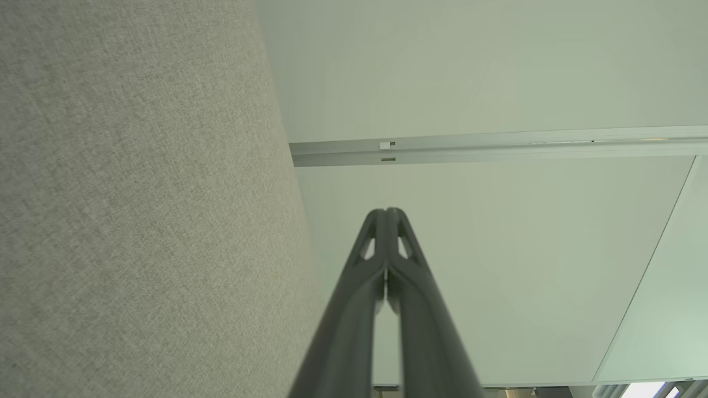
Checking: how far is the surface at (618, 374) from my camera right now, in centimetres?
The surface at (618, 374) sits about 104.0 centimetres away.
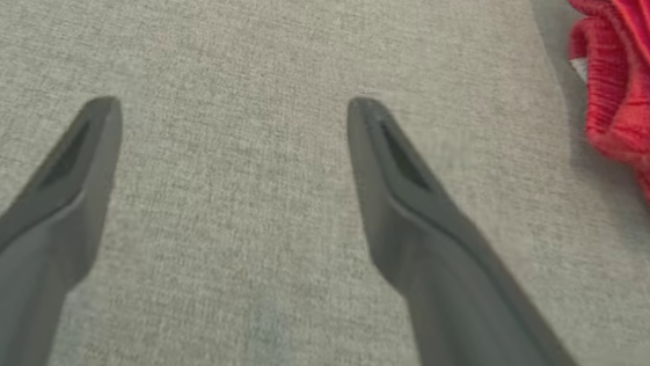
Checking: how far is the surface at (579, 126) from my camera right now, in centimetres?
The surface at (579, 126) sits about 22.3 centimetres away.
